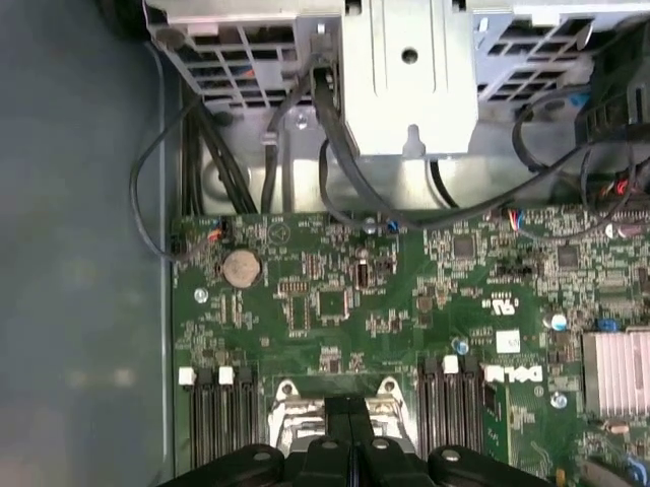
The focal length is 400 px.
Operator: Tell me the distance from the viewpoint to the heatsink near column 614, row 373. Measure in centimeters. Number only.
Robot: 20.9
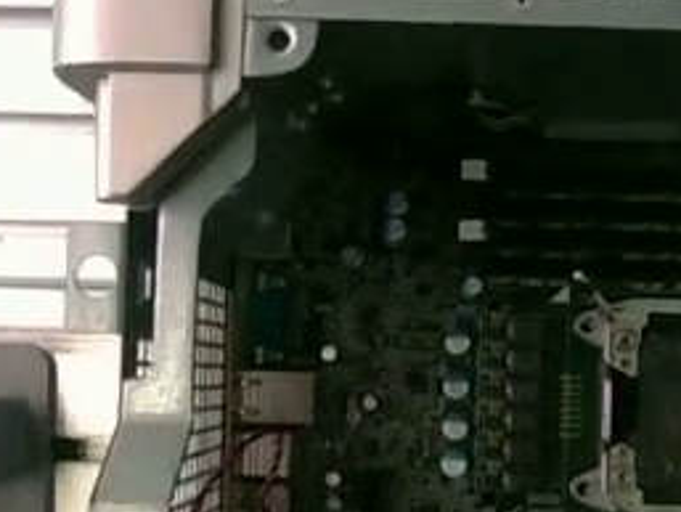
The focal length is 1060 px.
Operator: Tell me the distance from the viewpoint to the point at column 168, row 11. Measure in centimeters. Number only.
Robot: 22.4
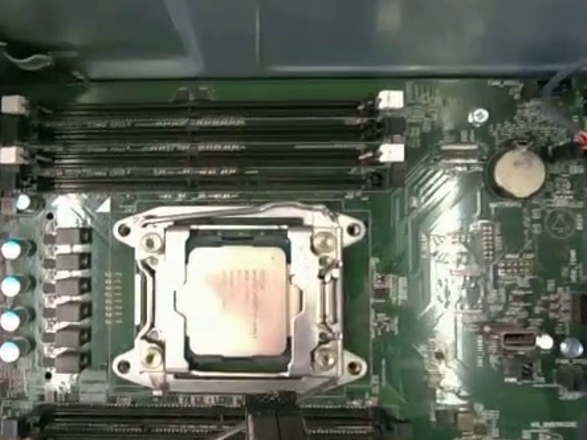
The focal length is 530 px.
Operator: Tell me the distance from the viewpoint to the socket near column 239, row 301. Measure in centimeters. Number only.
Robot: 20.7
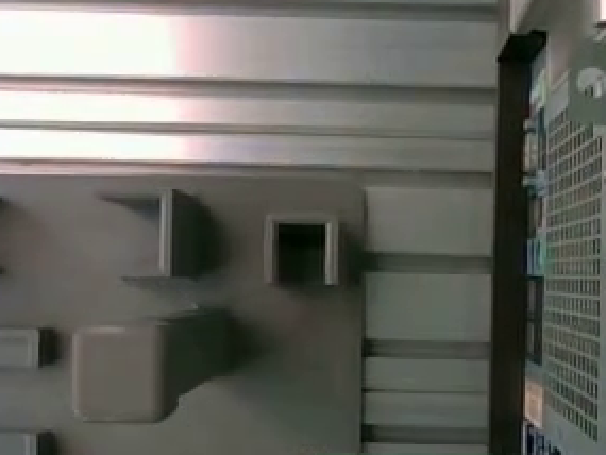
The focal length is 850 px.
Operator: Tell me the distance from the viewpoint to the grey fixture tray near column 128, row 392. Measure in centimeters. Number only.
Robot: 25.3
